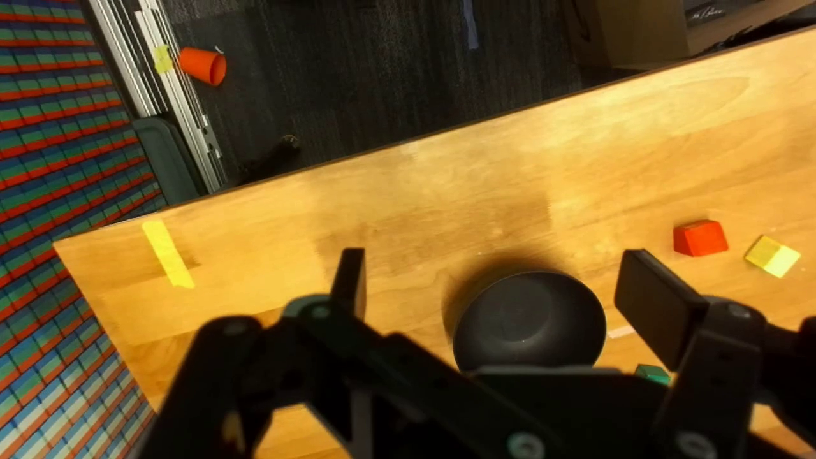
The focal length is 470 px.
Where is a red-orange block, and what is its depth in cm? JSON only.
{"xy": [701, 241], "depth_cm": 54.0}
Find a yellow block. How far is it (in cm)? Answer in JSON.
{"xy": [772, 255], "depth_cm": 55.6}
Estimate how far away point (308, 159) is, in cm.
125.2
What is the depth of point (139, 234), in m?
0.520
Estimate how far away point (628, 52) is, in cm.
88.2
